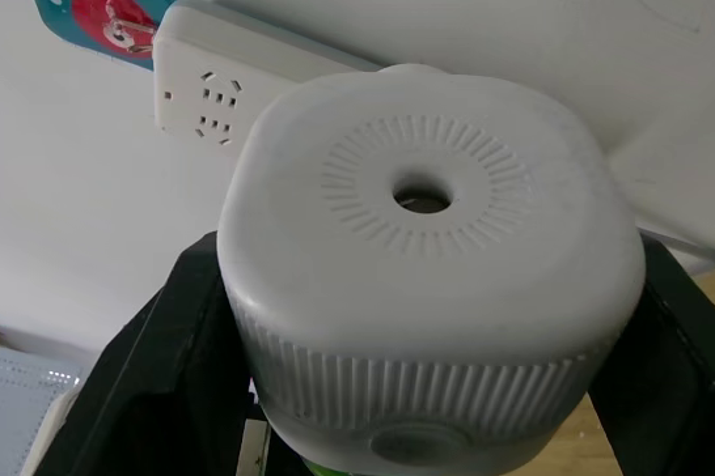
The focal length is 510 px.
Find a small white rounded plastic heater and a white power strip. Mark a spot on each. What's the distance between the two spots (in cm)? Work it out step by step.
Small white rounded plastic heater: pixel (431, 249), depth: about 6.5 cm
White power strip: pixel (224, 63), depth: about 21.9 cm
Gap in the image plane: about 9.0 cm
Depth gap = 21.9 - 6.5 = 15.4 cm
Distance = sqrt(gap in the image plane^2 + depth gap^2) = sqrt(9.0^2 + 15.4^2) = 17.8 cm
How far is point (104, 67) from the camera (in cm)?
28.6
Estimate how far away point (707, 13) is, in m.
0.187
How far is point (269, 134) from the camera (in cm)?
7.8
